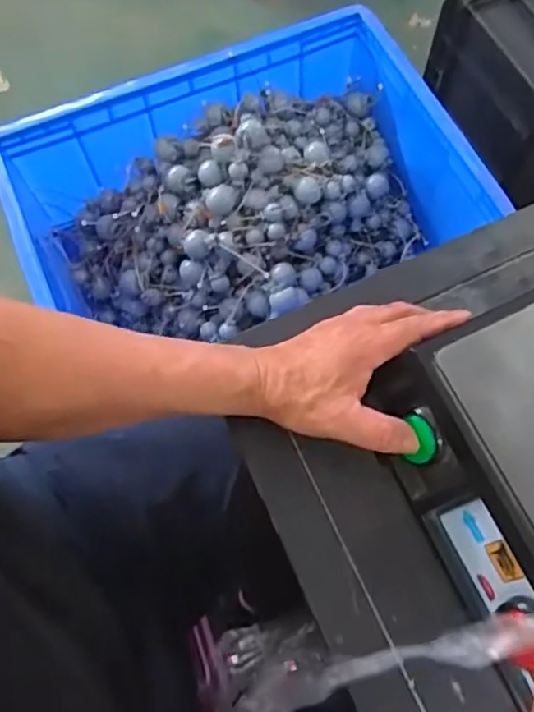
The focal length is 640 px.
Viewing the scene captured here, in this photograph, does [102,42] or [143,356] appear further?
[102,42]

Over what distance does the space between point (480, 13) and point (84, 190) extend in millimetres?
608

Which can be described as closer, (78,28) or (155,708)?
(155,708)

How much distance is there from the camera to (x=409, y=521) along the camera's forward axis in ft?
1.606

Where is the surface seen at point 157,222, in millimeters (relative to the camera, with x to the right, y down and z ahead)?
(-147, -183, 860)

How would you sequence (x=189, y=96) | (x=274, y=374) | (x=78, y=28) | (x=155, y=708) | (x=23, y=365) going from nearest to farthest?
1. (x=23, y=365)
2. (x=274, y=374)
3. (x=155, y=708)
4. (x=189, y=96)
5. (x=78, y=28)

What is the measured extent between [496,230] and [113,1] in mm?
1329

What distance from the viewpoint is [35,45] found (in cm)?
150.9

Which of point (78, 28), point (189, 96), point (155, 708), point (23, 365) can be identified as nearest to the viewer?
point (23, 365)

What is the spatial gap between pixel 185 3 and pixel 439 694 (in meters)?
1.579

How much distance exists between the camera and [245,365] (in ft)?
1.520

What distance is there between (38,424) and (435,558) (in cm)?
29.2

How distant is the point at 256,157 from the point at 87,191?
0.839ft

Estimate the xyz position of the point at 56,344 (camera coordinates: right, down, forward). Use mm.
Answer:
(-136, -10, 423)

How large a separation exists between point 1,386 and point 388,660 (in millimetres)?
281

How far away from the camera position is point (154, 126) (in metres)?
0.865

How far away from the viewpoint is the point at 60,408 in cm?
42.9

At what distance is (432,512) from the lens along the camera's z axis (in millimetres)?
481

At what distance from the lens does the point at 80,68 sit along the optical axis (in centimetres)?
154.4

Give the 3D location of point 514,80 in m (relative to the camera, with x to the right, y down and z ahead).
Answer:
(0.338, -0.377, 0.830)

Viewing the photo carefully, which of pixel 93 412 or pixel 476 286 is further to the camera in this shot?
pixel 476 286

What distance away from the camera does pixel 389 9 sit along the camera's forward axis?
5.030 feet

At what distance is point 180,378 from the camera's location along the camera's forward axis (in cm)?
44.9
